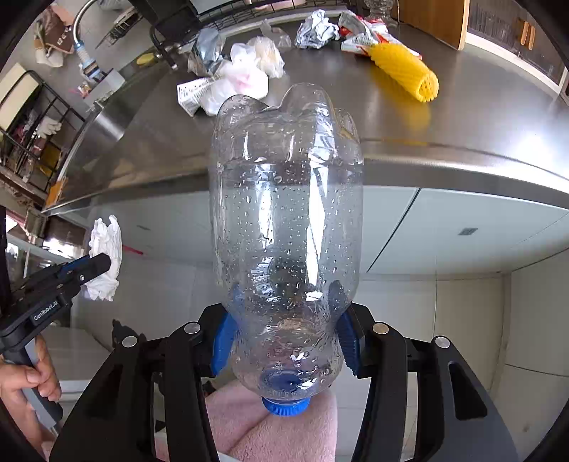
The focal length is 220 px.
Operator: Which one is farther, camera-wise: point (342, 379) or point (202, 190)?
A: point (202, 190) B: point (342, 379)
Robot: B
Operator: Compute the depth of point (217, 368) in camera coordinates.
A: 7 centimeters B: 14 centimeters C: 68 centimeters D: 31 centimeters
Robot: A
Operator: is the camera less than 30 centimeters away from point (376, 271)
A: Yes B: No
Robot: B
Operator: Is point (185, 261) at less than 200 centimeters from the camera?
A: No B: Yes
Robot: B
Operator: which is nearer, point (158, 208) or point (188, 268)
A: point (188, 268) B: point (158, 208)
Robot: B
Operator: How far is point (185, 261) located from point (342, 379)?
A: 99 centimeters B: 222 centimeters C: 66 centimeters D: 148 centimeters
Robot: A
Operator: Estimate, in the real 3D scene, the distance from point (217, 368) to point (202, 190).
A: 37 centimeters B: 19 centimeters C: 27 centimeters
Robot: B
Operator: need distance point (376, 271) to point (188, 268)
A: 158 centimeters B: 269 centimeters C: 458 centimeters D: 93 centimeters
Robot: D
